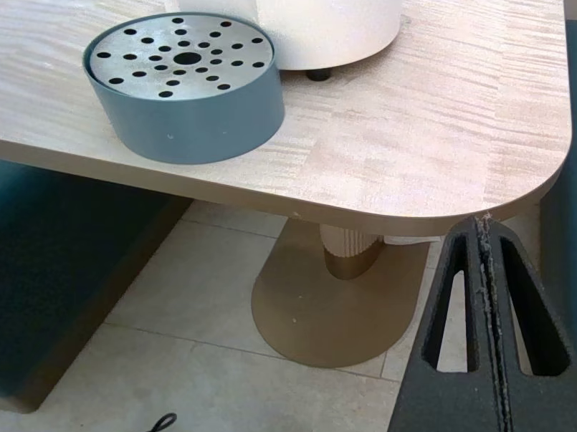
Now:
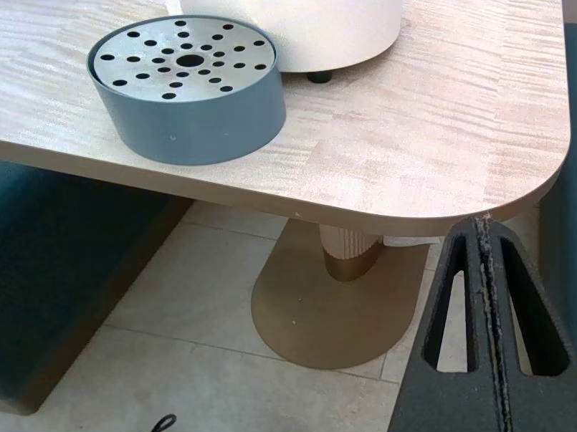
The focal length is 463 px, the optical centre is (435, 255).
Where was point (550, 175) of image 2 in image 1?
[551, 174]
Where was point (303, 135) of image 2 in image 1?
[302, 133]
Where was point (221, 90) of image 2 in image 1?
[219, 88]
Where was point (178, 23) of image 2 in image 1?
[176, 20]
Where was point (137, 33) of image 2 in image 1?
[134, 30]
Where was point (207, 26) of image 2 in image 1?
[205, 23]
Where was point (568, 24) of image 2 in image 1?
[570, 21]
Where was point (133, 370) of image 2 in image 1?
[133, 369]
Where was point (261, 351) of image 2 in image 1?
[261, 349]
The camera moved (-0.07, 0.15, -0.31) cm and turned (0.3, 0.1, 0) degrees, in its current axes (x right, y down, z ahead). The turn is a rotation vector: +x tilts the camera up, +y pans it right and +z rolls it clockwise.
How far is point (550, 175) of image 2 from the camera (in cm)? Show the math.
Match in image 1: (551, 174)
Lens distortion: small
Corrected for the turn = (551, 174) rotated by (-0.3, -0.1, 0) degrees = (550, 177)
Parallax in y = 177 - 175 = 2 px, too small to triangulate
Estimated depth ≈ 36.3 cm
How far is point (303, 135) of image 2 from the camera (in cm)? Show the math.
Match in image 1: (302, 133)
Lens distortion: small
Corrected for the turn = (302, 133) rotated by (-0.3, -0.1, 0) degrees = (301, 136)
Parallax in x = 301 - 303 = -2 px, too small to triangulate
Estimated depth ≈ 36.0 cm
